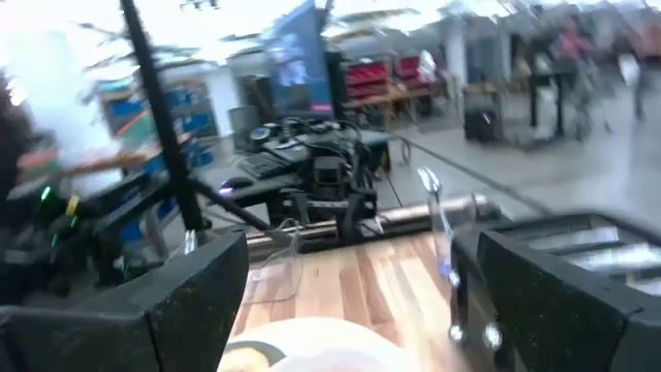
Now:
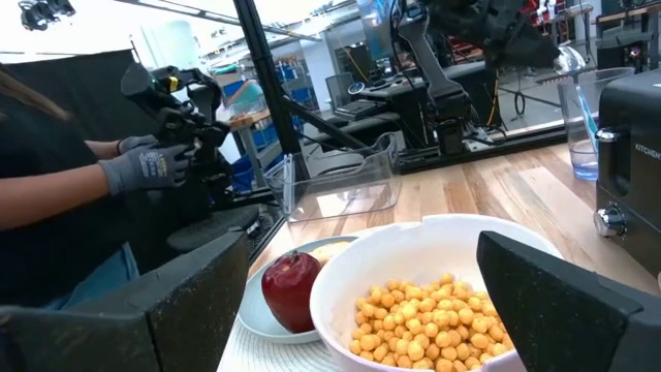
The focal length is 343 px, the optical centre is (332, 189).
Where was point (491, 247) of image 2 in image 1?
on the gripper
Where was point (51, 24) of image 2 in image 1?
out of view
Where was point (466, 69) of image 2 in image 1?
[361, 140]
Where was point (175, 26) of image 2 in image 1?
[54, 37]
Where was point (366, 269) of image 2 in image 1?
out of view
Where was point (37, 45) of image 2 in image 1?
out of view
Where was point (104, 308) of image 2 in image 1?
on the gripper
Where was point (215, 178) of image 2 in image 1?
[105, 253]
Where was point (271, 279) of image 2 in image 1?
out of view
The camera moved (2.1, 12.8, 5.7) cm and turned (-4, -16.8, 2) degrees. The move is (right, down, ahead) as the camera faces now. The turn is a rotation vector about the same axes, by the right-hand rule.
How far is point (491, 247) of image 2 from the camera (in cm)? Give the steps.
In image 1: it moves with the camera, so can't triangulate
Depth ≈ 10.0 cm
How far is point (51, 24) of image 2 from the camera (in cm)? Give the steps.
In image 1: out of view, so can't triangulate
Depth ≈ 328.5 cm
